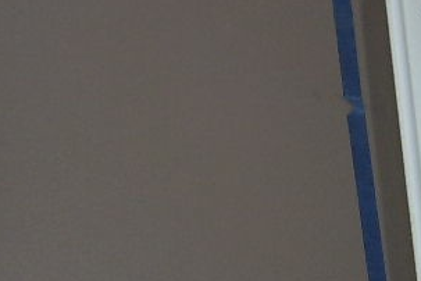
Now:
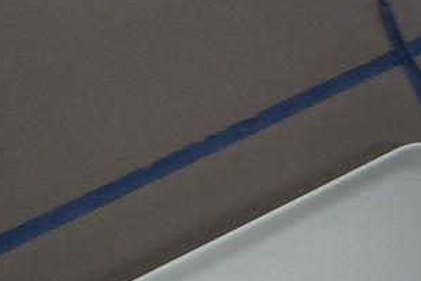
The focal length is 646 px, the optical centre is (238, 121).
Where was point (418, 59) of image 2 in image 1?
out of view
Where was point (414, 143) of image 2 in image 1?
out of view
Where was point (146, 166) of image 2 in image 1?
out of view
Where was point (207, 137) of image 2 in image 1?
out of view
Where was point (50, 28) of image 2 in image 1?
out of view
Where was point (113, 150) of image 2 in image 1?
out of view
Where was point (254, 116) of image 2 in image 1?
out of view
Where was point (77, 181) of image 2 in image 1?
out of view
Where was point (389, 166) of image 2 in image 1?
out of view
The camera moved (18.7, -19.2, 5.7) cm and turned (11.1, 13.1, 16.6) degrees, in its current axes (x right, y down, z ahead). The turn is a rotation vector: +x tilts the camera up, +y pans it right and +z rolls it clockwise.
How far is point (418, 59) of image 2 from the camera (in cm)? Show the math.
In image 1: out of view, so can't triangulate
Depth ~ 39.3 cm
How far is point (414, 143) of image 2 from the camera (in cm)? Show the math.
In image 1: out of view, so can't triangulate
Depth ~ 37.3 cm
